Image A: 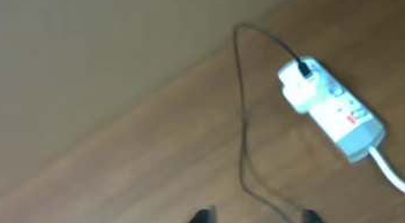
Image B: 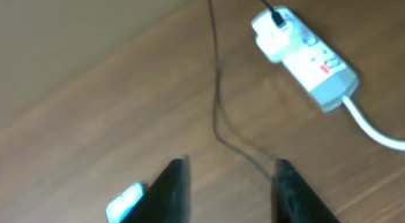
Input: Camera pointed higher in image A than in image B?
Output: Yes.
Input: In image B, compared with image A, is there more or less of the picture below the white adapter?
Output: More.
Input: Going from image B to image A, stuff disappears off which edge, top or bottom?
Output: Bottom.
